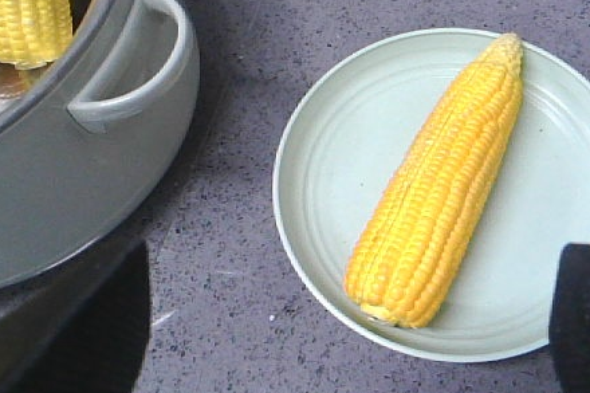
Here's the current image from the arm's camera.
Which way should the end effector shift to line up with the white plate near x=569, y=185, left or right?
The white plate near x=569, y=185 is positioned to the gripper's right.
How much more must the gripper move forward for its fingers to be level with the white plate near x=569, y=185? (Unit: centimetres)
For the fingertips to be even with the white plate near x=569, y=185, the arm must advance 23.2 centimetres.
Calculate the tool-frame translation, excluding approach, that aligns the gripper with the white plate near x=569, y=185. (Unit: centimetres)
The sideways and vertical offset from the gripper's axis to the white plate near x=569, y=185 is 12.0 centimetres right and 9.5 centimetres down.
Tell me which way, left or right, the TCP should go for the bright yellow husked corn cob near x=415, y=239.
With respect to the fingers, the bright yellow husked corn cob near x=415, y=239 is located on the right.
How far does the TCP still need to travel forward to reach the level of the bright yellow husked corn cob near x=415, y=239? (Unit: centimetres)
Looking down the gripper's axis, the fingertips are behind the bright yellow husked corn cob near x=415, y=239 by 18.2 centimetres.
